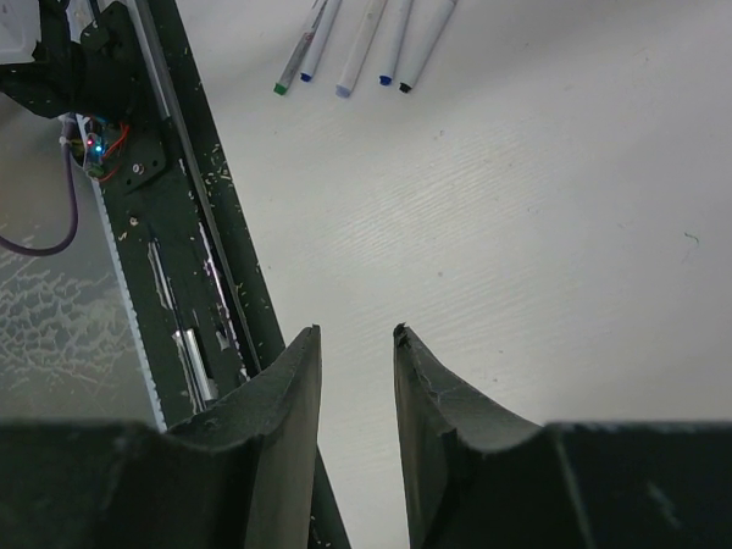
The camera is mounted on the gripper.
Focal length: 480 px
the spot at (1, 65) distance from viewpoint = 0.362 metres
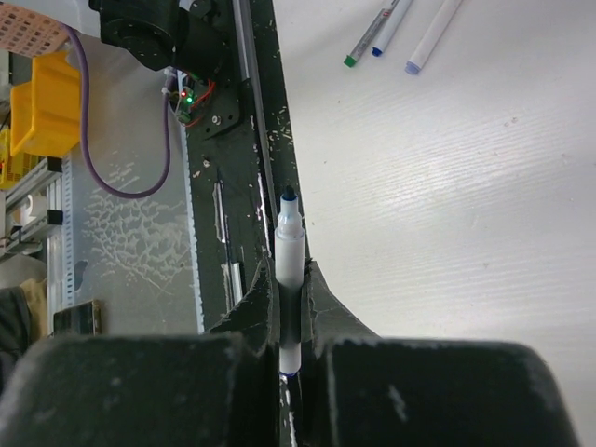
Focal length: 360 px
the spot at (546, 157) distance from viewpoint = 0.242 metres
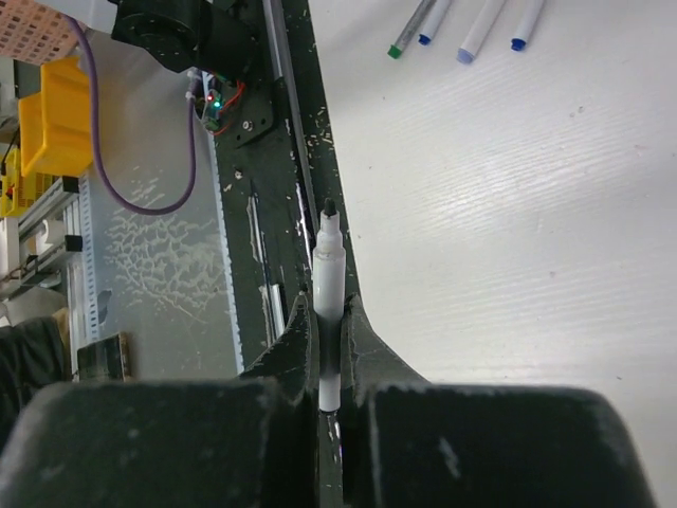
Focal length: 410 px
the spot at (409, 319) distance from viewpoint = 0.325 metres
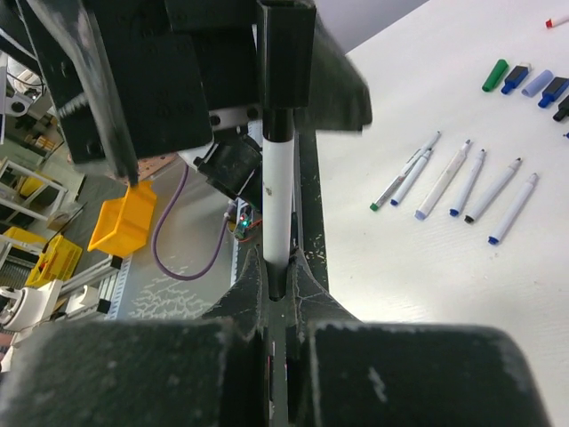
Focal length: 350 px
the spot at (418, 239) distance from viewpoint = 0.395 metres
